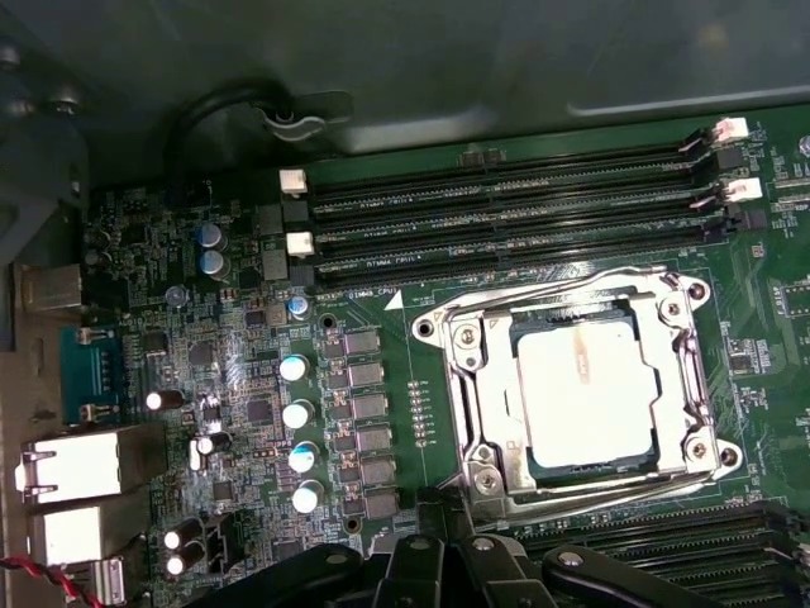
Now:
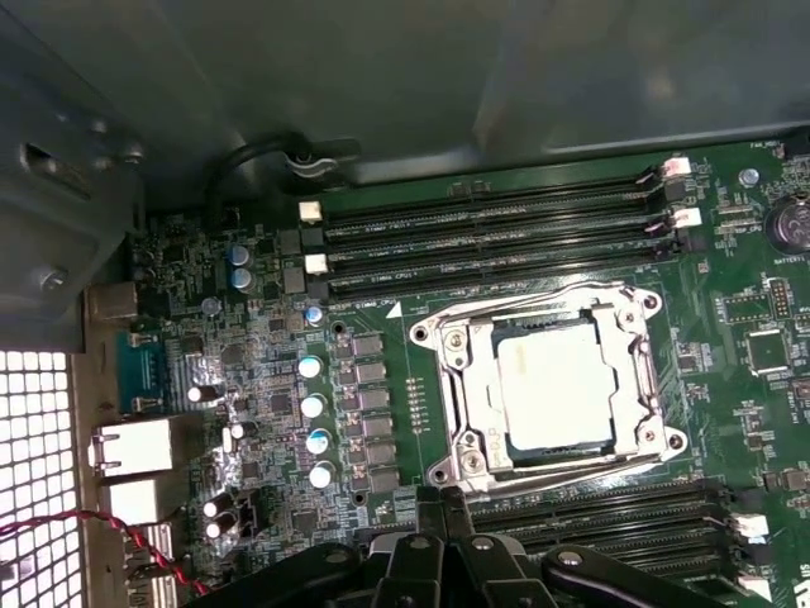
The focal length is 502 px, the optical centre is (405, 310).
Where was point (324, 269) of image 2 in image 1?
[310, 250]
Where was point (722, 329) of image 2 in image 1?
[781, 323]
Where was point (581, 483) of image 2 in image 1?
[616, 506]
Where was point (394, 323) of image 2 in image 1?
[394, 316]
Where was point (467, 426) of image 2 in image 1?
[481, 438]
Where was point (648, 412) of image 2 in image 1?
[696, 421]
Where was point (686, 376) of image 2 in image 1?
[739, 379]
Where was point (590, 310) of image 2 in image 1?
[626, 301]
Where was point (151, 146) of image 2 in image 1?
[89, 91]
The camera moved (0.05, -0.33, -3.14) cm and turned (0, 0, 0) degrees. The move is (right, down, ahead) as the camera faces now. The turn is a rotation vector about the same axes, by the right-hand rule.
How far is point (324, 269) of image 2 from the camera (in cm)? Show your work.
In image 1: (310, 250)
Lens distortion: small
Corrected for the turn = (310, 250) rotated by (0, 0, 0) degrees = (310, 250)
Parallax in y = 250 - 269 = -19 px
Pixels from centre = 250 - 310 = -60 px
Depth = (focal length · move down - pixels from centre · move ahead) / parallax = (502 · (-0.33) - (-60) · (-3.14)) / (-19) = (-165.66 - 188.4) / (-19) = -354.06 / (-19) = 18.6 cm
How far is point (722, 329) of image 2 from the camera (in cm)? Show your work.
In image 1: (781, 323)
Lens distortion: small
Corrected for the turn = (781, 323) rotated by (0, 0, 0) degrees = (781, 323)
Parallax in x = 781 - 722 = 59 px
Pixels from centre = 781 - 405 = 376 px
Depth = (focal length · move right - pixels from centre · move ahead) / parallax = (502 · 0.05 - 376 · (-3.14)) / 59 = (25.1 - (-1180.64)) / 59 = 1205.74 / 59 = 20.4 cm
